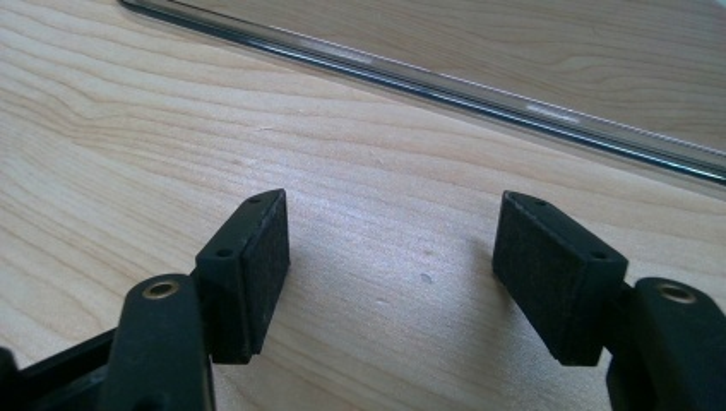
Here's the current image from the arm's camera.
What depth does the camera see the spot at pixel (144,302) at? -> 5.6 centimeters.
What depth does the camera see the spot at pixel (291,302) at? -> 9.9 centimeters.
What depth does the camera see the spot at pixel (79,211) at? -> 11.3 centimeters.
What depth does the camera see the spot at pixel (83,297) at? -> 10.0 centimeters.
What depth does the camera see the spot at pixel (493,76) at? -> 13.8 centimeters.
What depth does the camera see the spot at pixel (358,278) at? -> 10.3 centimeters.
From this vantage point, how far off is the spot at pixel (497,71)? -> 13.9 centimeters.
